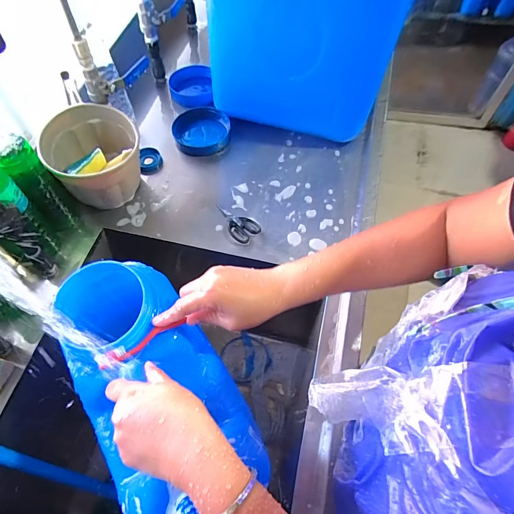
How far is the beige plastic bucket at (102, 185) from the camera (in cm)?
62.7
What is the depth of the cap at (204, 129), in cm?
71.4
